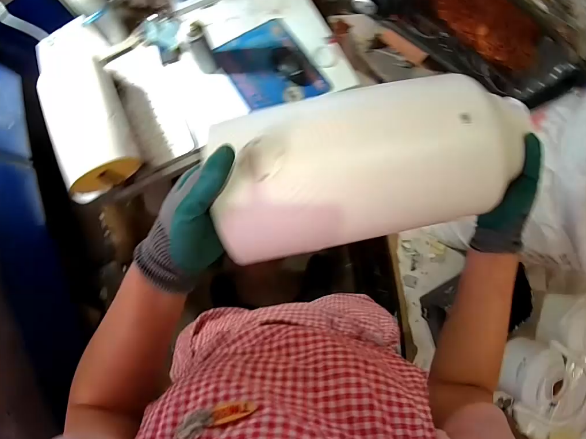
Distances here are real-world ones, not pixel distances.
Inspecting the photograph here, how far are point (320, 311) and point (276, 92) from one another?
548mm

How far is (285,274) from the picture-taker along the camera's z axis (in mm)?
1447

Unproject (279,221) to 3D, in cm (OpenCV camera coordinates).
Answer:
(-1.2, 0.2, 32.2)

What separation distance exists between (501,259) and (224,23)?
86.5 cm

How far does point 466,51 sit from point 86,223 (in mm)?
1655

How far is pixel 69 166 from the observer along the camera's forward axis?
1.925ft

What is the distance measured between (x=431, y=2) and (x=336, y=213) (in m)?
0.65

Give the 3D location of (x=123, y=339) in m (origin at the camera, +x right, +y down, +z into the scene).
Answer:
(-0.168, 0.122, 0.312)

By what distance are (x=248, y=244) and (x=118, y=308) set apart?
0.15 metres

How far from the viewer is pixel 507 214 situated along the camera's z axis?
0.36 metres

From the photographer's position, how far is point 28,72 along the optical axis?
738 mm

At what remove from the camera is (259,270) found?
4.751ft

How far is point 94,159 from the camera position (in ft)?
1.92

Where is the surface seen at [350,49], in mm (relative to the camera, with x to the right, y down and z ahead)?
(182, -508, 966)

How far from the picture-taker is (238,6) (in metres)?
0.85

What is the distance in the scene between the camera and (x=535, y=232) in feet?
1.79

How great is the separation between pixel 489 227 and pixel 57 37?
1188 millimetres

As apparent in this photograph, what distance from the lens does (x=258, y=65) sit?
844 millimetres
